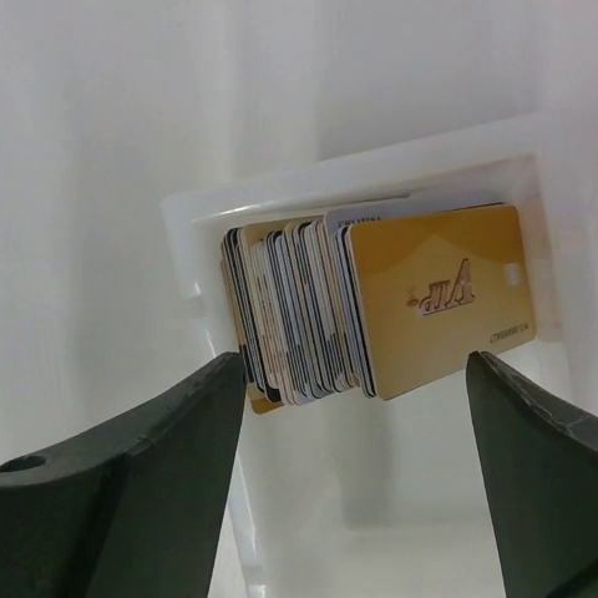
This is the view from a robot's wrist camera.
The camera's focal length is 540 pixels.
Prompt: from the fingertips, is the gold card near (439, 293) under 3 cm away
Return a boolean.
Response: False

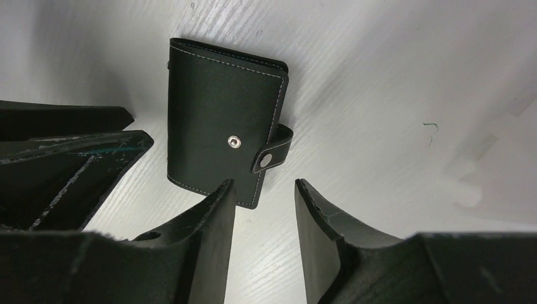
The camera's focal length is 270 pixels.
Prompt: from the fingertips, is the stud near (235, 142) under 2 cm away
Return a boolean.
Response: False

